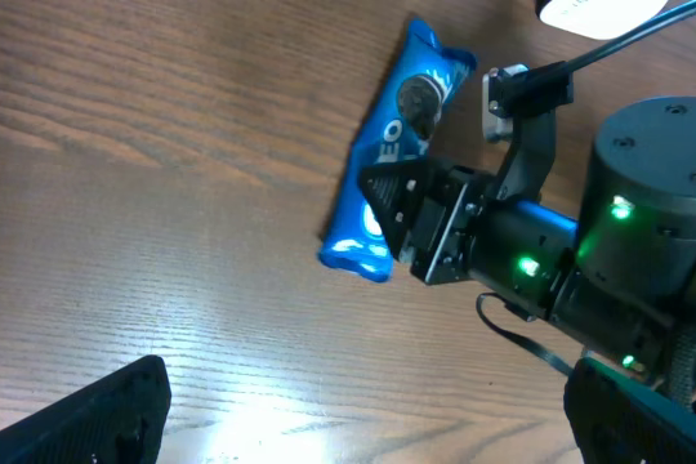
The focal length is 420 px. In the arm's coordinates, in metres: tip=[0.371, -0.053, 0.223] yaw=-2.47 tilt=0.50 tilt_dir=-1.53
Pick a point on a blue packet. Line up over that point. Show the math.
Blue packet: at (429, 72)
Where the gripper would land: (268, 259)
Error right in the image ≈ 0.113 m
Error up in the image ≈ 0.140 m
Image right, in the arm's axes = (cos(yaw), sin(yaw)) = (cos(-2.47), sin(-2.47)) = (-0.783, -0.622)
Image up, in the arm's axes = (-sin(yaw), cos(yaw)) = (0.622, -0.783)
Move = error right × image right + error up × image up = 0.113 × (-0.783, -0.622) + 0.140 × (0.622, -0.783) = (-0.001, -0.180) m
Goal = tip + move = (0.371, -0.053) + (-0.001, -0.180) = (0.370, -0.233) m
Distance to move = √((-0.001)² + (-0.180)²) = 0.180 m
Lined up already (within 0.02 m)? 0.180 ≥ 0.02, so no
